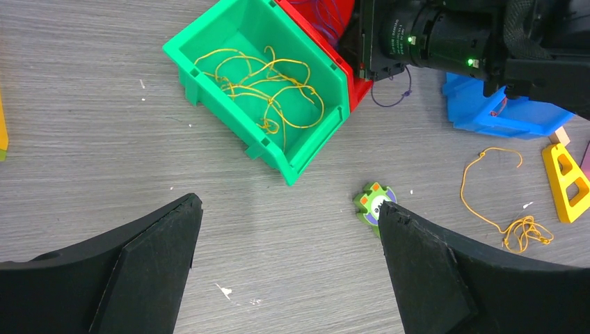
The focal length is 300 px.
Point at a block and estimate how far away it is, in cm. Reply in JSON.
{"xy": [373, 188], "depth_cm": 38.4}
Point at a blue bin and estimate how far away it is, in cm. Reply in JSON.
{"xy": [529, 120], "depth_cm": 46.6}
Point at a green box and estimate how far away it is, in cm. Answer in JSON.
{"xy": [242, 24], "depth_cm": 34.7}
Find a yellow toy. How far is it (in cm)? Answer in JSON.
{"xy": [564, 177], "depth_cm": 51.1}
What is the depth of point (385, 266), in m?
0.40
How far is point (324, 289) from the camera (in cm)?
36.4
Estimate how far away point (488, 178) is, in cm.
47.4
